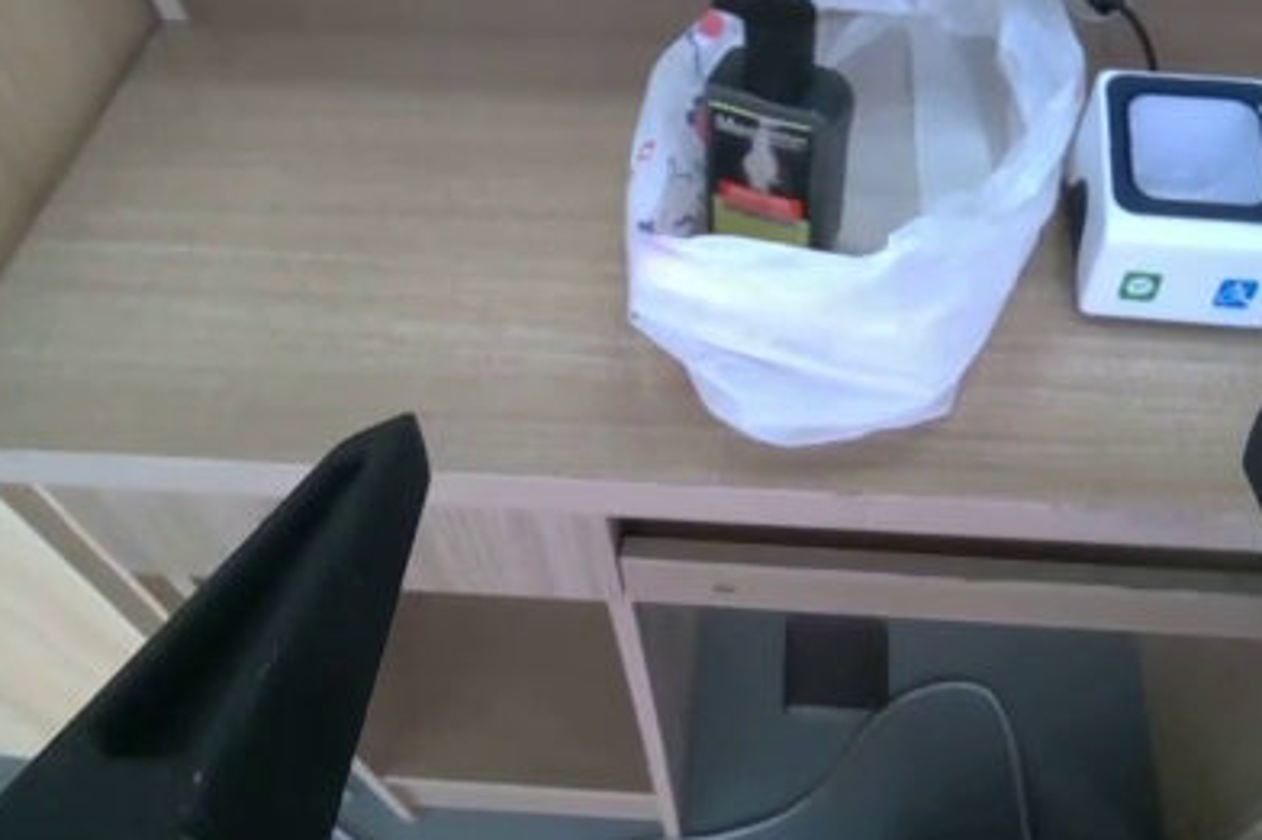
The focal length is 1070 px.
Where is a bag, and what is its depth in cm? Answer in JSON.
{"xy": [822, 342], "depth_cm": 44.2}
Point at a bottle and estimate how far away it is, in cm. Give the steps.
Position in the image: (780, 101)
Opposite edges: (709, 120), (848, 120)
Size in pixels = 848 − 709 = 139 px
Physical size ≈ 6.3 cm
Depth = focal length × physical size ÷ size in pixels = 1070 × 6.3 ÷ 139 = 48.5 cm
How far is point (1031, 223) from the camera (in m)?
0.505
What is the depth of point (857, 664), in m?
1.187
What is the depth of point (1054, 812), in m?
1.105
